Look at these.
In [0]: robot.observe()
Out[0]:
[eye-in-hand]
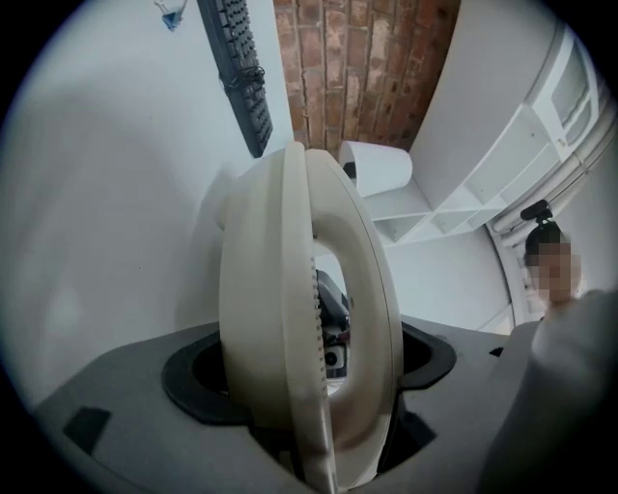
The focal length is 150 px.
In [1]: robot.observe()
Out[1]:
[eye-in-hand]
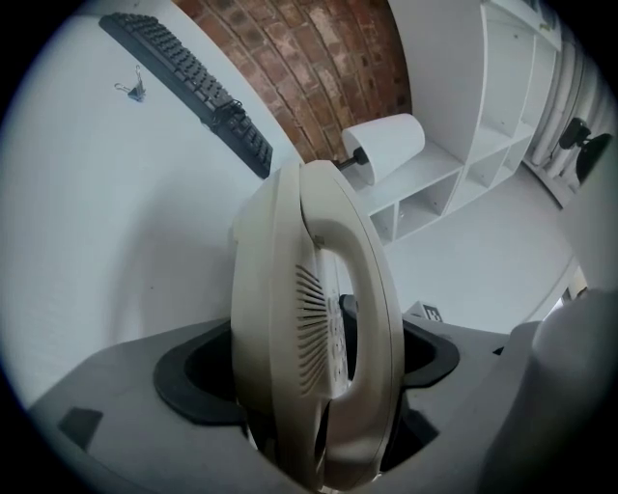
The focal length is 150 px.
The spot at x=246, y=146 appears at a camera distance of 21.5 centimeters.
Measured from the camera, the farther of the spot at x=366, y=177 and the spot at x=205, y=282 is the spot at x=366, y=177.
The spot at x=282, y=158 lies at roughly 37.3 centimeters from the camera.
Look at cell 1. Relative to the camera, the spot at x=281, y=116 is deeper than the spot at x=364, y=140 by 9.3 centimeters.
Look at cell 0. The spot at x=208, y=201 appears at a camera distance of 13.3 centimeters.
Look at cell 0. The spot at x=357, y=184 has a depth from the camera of 32.3 centimeters.
